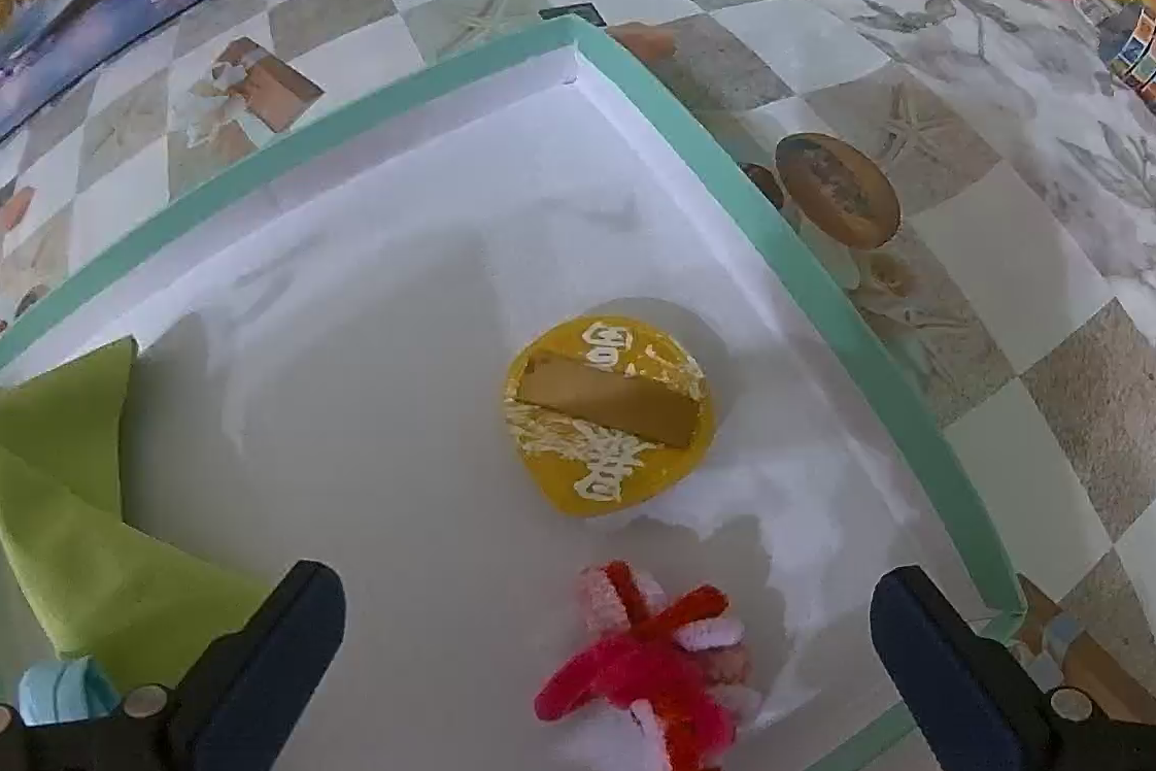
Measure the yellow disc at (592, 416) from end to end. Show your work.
Physical span ≈ 5.0 cm
Edges: (519, 454), (698, 364)
Span in pixels = sqrt((698 - 519)^2 + (454 - 364)^2) = 200 px
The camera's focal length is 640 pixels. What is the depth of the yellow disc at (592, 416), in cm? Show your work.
Distance from the camera = focal length * physical span / span in pixels = 640 * 5.0 / 200 = 16.0 cm
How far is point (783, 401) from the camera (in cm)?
17.1
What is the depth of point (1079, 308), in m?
0.18
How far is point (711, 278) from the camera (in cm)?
18.7
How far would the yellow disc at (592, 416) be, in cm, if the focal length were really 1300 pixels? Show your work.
Distance from the camera = focal length * physical span / span in pixels = 1300 * 5.0 / 200 = 32.5 cm
